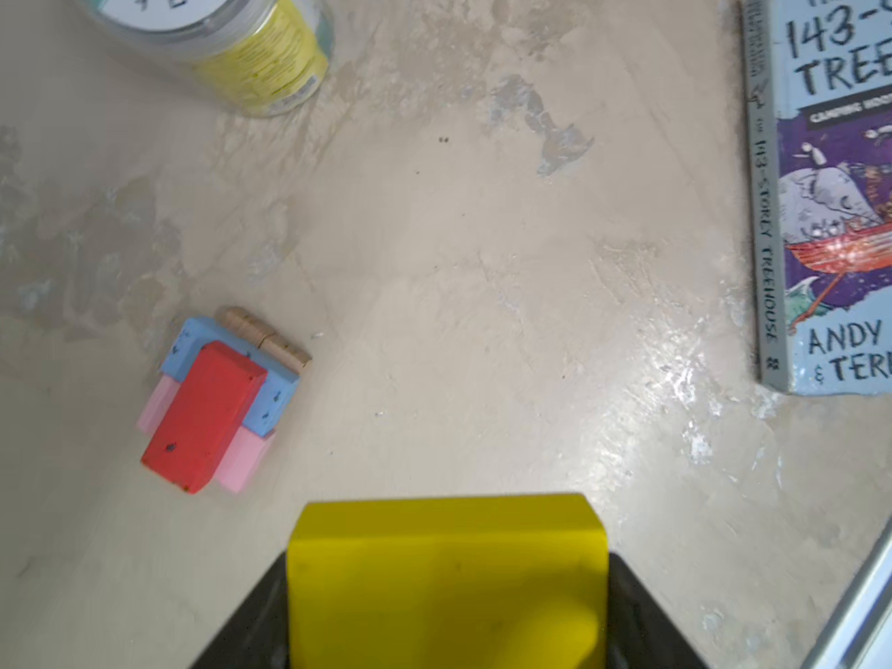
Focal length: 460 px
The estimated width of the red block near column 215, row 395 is thirty-two millimetres.
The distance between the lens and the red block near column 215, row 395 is two hundred eleven millimetres.
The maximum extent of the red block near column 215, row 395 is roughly sixty-three millimetres.
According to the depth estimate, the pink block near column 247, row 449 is two hundred twenty-four millimetres from the camera.
